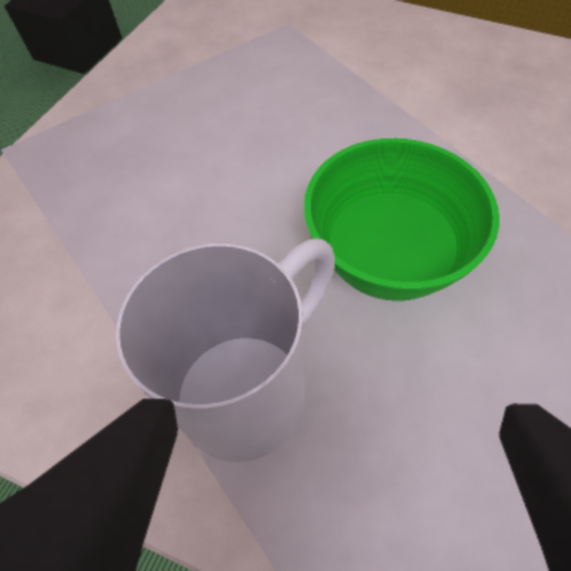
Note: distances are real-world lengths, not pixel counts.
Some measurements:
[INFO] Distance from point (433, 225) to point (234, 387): 17.2 centimeters
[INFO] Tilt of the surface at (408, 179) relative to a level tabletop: 67 degrees
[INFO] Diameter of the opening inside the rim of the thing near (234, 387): 7.0 centimeters
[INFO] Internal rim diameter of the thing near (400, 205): 11.1 centimeters
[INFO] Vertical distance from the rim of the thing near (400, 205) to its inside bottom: 3.6 centimeters
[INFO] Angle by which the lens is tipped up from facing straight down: 32 degrees
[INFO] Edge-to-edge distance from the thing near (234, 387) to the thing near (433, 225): 0.6 centimeters
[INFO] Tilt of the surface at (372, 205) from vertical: 90 degrees
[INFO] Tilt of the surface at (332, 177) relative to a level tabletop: 73 degrees
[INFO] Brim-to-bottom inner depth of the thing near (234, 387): 9.1 centimeters
